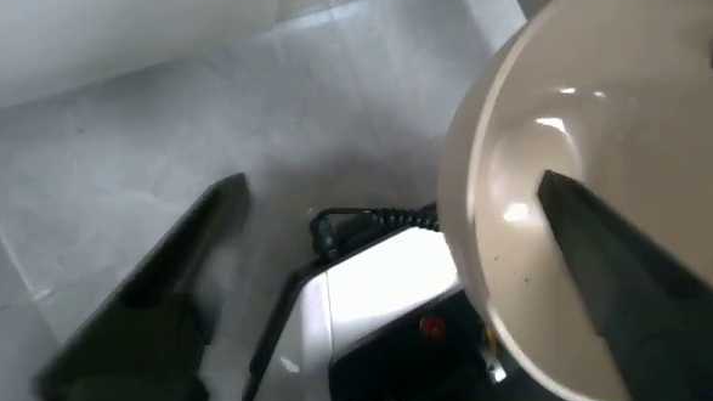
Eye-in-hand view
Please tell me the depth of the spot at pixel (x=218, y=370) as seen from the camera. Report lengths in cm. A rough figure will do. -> 61 centimeters.
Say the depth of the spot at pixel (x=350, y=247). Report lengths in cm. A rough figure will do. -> 44 centimeters.
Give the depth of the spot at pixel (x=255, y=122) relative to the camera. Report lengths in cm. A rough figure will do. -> 61 centimeters.
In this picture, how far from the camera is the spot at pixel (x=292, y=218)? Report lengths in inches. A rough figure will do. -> 25 inches.
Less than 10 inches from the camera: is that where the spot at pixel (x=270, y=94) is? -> Nope.
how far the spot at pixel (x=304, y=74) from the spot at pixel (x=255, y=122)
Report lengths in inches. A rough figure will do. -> 4 inches.
